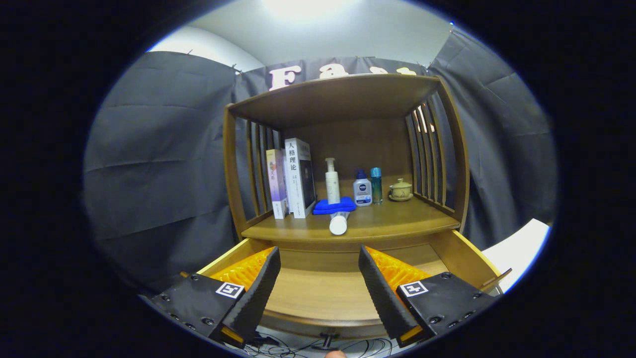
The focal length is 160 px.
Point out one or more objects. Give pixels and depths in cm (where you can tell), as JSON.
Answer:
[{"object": "wooden drawer", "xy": [461, 256]}, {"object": "small white-and-blue bottle", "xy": [362, 189], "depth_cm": 51.3}, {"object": "folded blue cloth", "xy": [334, 206], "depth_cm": 48.7}, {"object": "saucer", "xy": [400, 199], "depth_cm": 50.0}, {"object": "white pump bottle", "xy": [331, 181], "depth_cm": 53.2}, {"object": "top shelf", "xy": [338, 97], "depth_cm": 37.6}]

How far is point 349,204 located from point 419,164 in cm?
29.2

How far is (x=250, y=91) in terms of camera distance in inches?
40.97

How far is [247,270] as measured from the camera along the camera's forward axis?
95 millimetres

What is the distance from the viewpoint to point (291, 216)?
1.619 ft

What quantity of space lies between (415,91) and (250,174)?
1.791 feet

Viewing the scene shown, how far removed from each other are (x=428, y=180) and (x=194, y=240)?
3.529 feet

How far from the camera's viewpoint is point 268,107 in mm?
390

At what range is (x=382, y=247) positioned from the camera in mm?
393

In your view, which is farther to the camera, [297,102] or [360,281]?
[297,102]

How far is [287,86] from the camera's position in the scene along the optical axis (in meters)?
0.305

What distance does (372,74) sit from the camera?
0.267 meters

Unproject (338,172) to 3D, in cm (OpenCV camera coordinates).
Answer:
(6.2, -5.7, 63.1)

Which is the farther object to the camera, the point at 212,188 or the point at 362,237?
the point at 212,188

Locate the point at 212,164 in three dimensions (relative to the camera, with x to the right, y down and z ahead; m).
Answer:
(-0.636, -0.142, 0.787)

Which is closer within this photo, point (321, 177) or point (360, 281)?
point (360, 281)

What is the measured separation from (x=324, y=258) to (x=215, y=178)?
0.779 metres

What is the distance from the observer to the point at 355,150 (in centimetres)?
61.1
